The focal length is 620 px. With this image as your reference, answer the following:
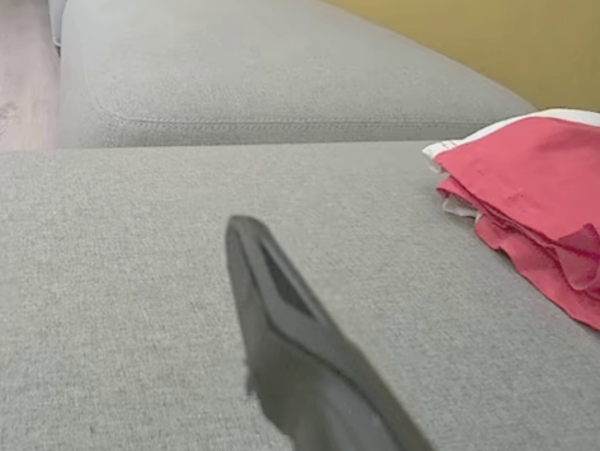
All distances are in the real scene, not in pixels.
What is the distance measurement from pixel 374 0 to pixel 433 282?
42.62 inches

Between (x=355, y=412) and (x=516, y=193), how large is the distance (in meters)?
0.32

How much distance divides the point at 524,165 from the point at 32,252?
27.3 cm

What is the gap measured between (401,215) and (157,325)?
18.1 centimetres

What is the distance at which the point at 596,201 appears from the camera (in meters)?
0.36

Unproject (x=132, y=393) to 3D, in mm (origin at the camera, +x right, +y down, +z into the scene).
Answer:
(-62, 65, 234)

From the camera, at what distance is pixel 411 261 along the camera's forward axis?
35.1 centimetres

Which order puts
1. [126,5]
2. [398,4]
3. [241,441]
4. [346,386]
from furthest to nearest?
1. [398,4]
2. [126,5]
3. [241,441]
4. [346,386]

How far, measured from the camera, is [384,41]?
993 mm

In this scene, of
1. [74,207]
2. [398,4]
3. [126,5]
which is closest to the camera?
[74,207]

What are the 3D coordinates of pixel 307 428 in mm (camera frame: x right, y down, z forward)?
(1, 25, 82)

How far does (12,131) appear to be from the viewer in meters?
1.39

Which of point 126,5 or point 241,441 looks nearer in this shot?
point 241,441

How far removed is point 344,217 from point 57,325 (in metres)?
0.19

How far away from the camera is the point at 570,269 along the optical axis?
1.108ft

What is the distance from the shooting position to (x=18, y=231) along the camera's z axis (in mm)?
314

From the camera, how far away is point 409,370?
0.919 ft

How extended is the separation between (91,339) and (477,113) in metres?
0.62

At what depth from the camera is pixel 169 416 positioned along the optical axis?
0.23 meters

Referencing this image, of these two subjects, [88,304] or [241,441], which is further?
[88,304]

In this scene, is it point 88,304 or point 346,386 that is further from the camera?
point 88,304

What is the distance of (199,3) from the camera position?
3.581ft

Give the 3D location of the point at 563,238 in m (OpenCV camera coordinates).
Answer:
(0.117, 0.005, 0.335)
